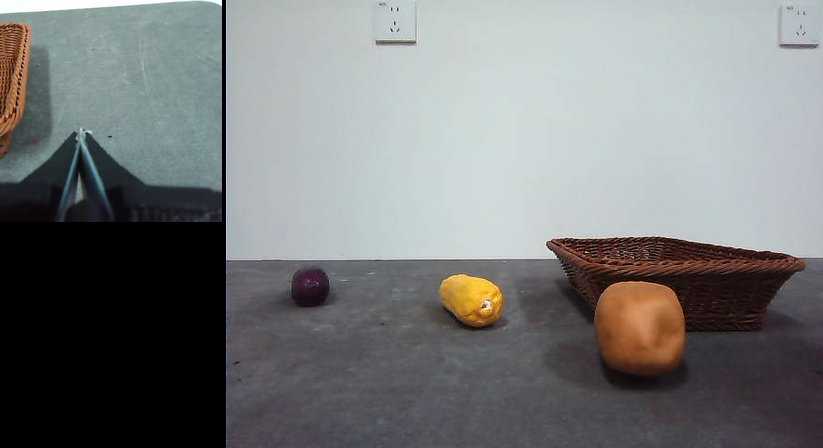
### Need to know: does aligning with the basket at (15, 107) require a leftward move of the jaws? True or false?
True

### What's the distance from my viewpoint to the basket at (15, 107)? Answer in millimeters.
From the lens, the basket at (15, 107) is about 243 millimetres away.

